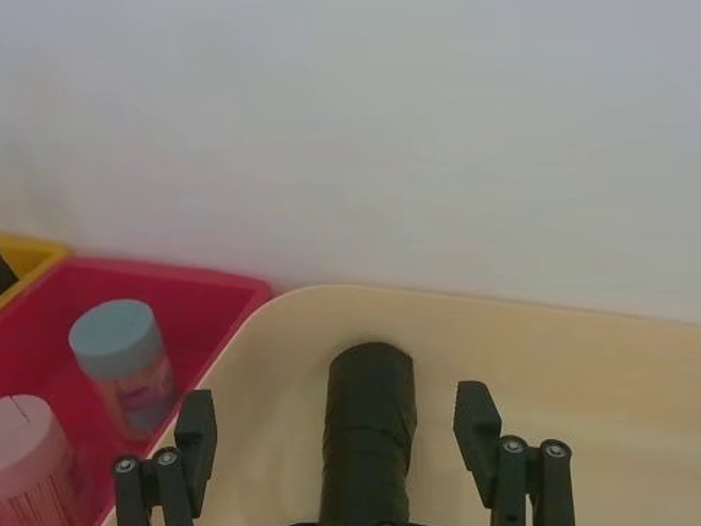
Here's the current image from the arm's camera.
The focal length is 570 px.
Camera-to-spot at pixel (232, 215) range?
37.9 cm.

Tell me the distance from the viewpoint to the spot at pixel (519, 58).
26.2 cm.

need distance the spot at pixel (232, 215) to the spot at pixel (28, 377)
18.8 cm.

Measure how much further back the spot at pixel (287, 397) is relative to the spot at pixel (633, 263).
6.3 cm.

What's the camera depth reading for the spot at pixel (261, 507)?
31.2 cm.

